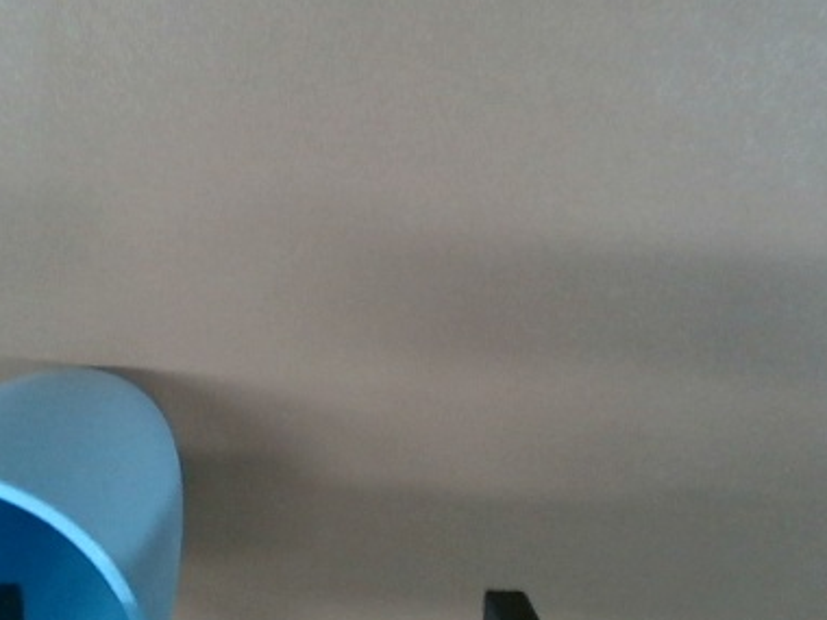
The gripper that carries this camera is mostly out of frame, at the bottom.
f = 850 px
the light-blue cup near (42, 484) alignment move from the tool axis (meters) ... 0.040 to the left, then 0.028 up
